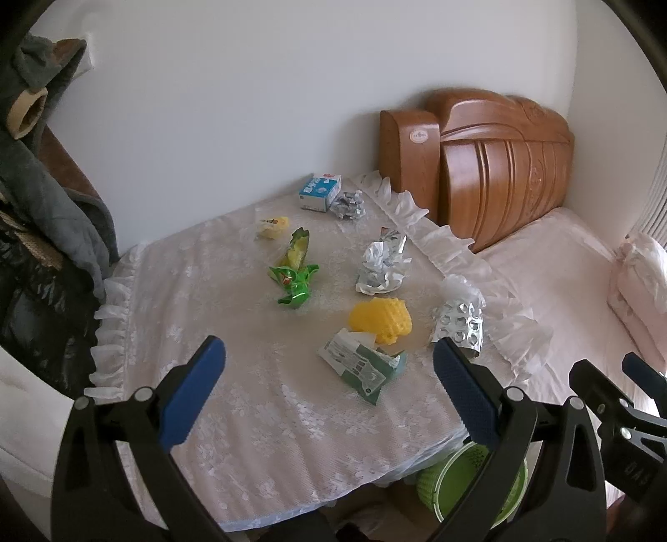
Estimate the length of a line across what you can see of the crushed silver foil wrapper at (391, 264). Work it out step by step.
Physical size ≈ 7.1 cm
Endpoints: (363, 257), (408, 269)
Size in the image = √((408 - 363)² + (269 - 257)²) = 47 px
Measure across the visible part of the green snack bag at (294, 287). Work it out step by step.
Physical size ≈ 5.3 cm
Endpoints: (294, 269), (296, 308)
Size in the image = √((296 - 294)² + (308 - 269)²) = 39 px
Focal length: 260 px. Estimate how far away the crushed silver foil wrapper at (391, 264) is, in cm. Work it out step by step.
Distance from the camera = focal length × physical size / size in the image = 260 × 7.1 / 47 = 39.3 cm
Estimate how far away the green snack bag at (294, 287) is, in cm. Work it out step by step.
Distance from the camera = focal length × physical size / size in the image = 260 × 5.3 / 39 = 35.3 cm
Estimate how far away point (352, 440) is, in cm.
24.9
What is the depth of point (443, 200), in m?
0.627
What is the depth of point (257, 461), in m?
0.232
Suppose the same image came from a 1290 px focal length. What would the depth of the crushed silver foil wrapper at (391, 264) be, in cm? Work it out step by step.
Distance from the camera = focal length × physical size / size in the image = 1290 × 7.1 / 47 = 194.9 cm
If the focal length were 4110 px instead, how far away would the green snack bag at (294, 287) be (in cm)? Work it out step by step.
Distance from the camera = focal length × physical size / size in the image = 4110 × 5.3 / 39 = 558.5 cm
